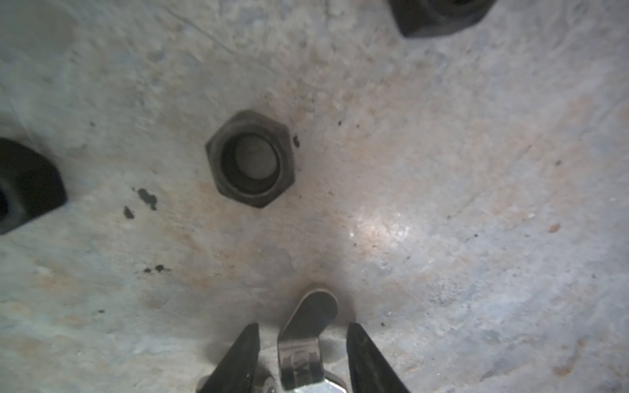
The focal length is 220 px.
The distance of pixel column 108, row 24 from the small shiny silver wing nut located at column 314, row 311 is about 10.0 cm.
Taking depth into account, the grey stone table located at column 442, row 204 and the black six-sided nut located at column 251, row 158 are 6.4 cm apart.
Measured from the camera, the small shiny silver wing nut located at column 314, row 311 sits behind pixel column 181, row 162 by 2.2 cm.
The black six-sided nut located at column 251, row 158 lies at roughly 6.4 cm from the camera.
For pixel column 443, row 247 versus pixel column 458, row 19, closer to the camera is pixel column 458, row 19.
The scene depth at the grey stone table located at column 442, row 204 is 7.4 cm.
